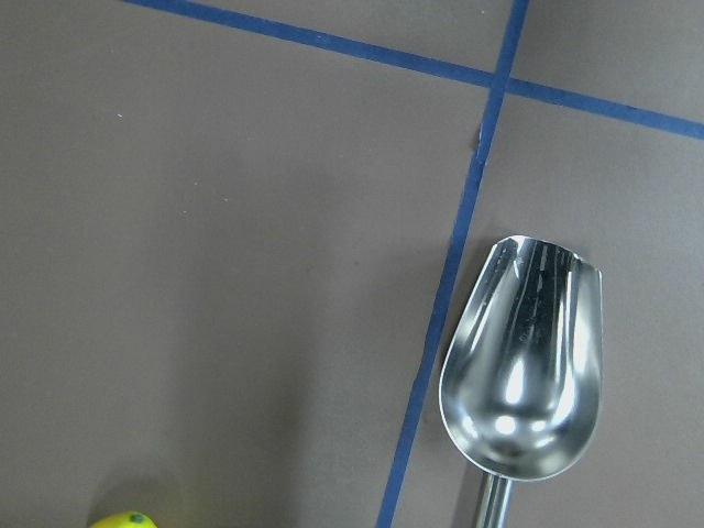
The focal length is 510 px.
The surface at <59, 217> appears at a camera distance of 346 millimeters.
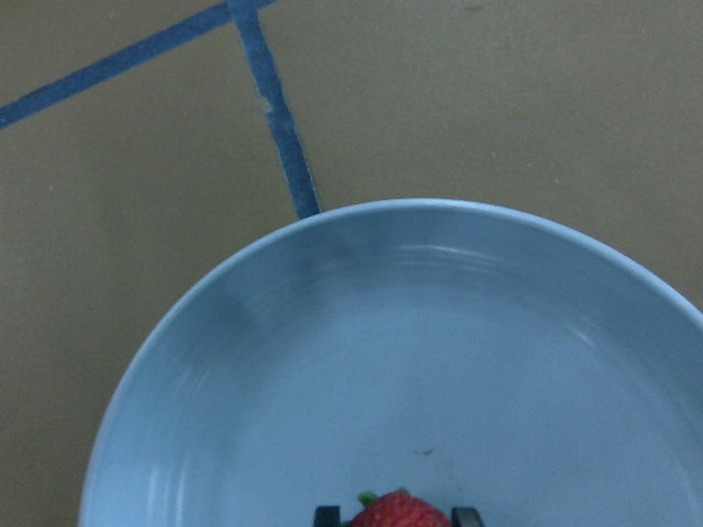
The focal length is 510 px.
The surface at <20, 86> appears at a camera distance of 218 millimeters.
